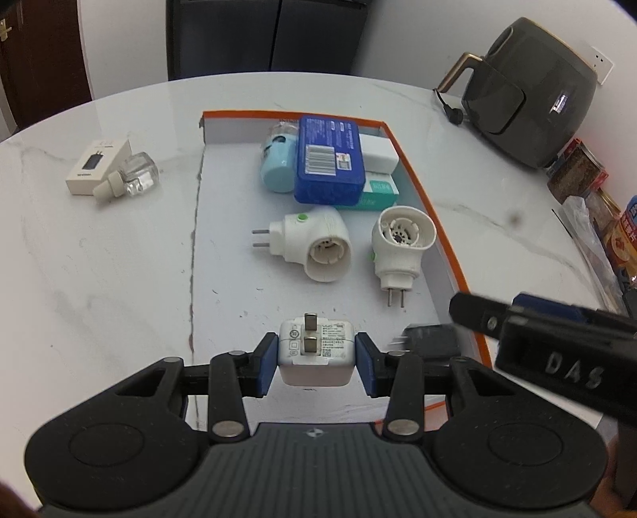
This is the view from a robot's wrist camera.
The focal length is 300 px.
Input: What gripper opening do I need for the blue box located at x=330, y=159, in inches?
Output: 2 inches, roughly.
